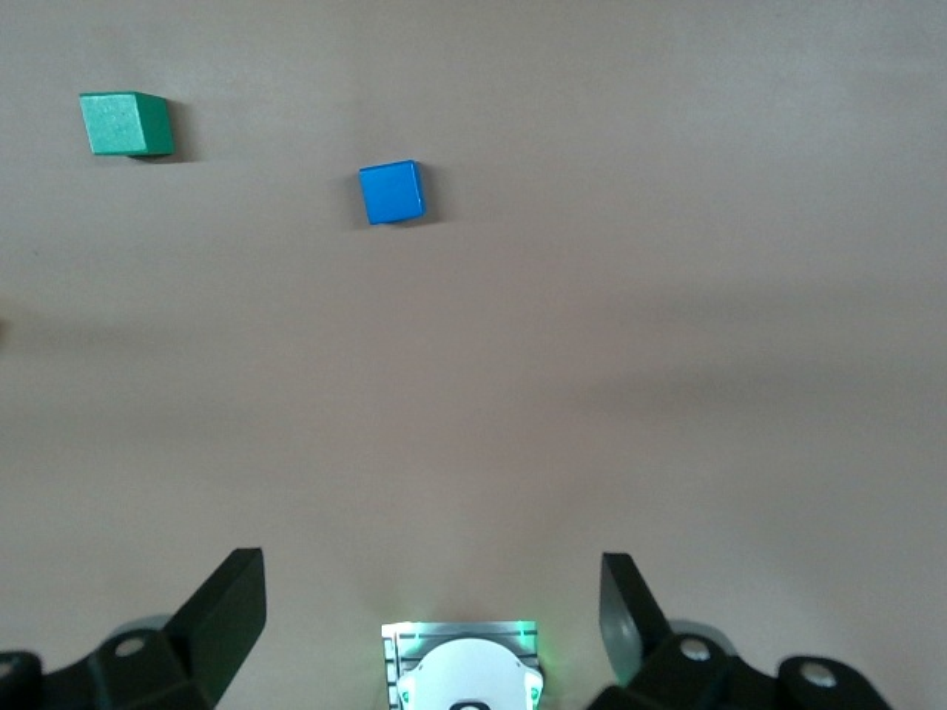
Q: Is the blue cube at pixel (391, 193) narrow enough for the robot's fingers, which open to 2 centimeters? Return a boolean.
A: false
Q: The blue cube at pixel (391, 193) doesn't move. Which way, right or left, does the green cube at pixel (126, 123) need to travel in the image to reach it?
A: right
